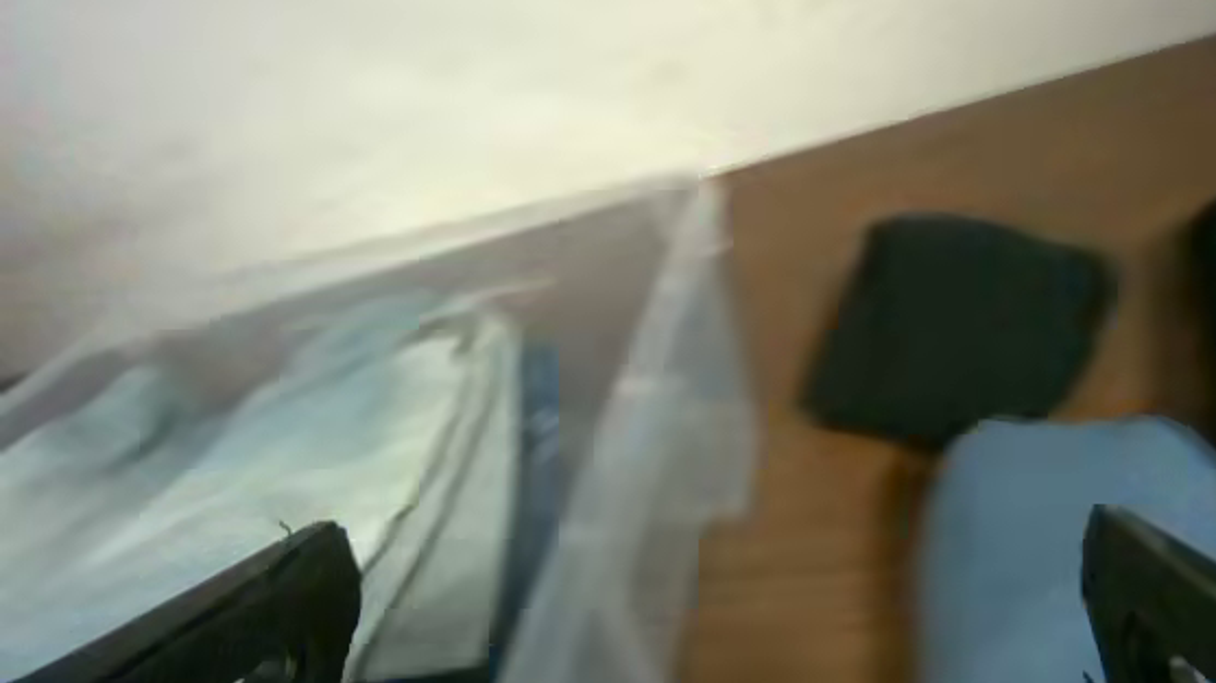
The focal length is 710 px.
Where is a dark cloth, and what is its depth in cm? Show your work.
Location: (976, 302)
Edge pixels: (840, 304), (1077, 374)
Span in pixels = sqrt((1077 - 840)^2 + (374 - 304)^2) = 247 px
Actual span: about 10.5 cm
Depth = focal length * actual span / span in pixels = 710 * 10.5 / 247 = 30.2 cm
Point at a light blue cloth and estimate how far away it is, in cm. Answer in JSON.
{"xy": [1007, 640], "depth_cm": 19.5}
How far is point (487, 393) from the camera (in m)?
0.302
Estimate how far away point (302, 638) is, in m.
0.082
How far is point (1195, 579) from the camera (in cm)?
6.9
